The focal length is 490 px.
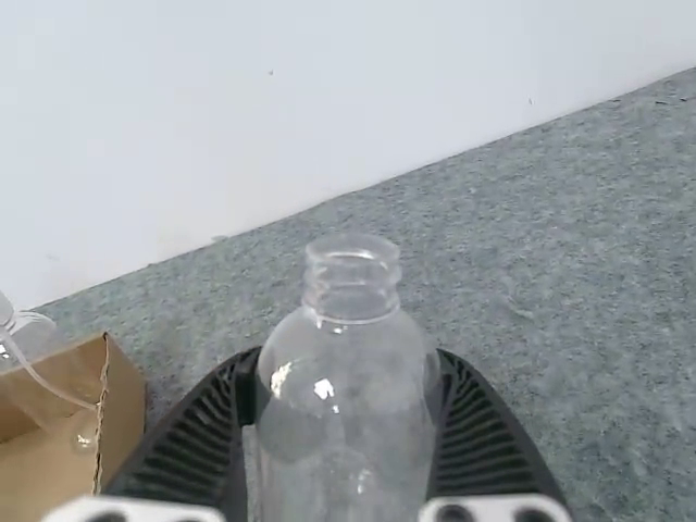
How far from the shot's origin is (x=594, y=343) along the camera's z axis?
0.936ft

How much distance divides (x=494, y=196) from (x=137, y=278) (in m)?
0.329

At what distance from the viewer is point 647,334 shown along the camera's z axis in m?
0.280

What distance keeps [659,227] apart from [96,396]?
0.403 m

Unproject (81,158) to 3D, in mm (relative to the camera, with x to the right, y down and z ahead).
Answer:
(-225, -84, 399)

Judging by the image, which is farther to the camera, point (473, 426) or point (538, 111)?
point (538, 111)

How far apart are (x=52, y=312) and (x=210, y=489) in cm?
44.1

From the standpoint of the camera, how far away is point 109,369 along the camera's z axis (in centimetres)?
29.8

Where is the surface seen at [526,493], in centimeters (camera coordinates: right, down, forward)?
(2.8, 3.8, 8.1)

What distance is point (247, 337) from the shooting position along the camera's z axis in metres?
0.357

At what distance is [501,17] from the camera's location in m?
0.421

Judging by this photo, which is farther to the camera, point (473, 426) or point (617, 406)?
point (617, 406)

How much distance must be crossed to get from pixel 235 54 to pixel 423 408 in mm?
352

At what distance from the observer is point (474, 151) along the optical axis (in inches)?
18.87

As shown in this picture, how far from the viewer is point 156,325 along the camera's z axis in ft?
1.289

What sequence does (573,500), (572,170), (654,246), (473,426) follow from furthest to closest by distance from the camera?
(572,170) → (654,246) → (573,500) → (473,426)

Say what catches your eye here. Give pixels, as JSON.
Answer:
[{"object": "clear plastic bottle", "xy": [348, 371]}]

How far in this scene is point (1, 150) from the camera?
1.246 feet
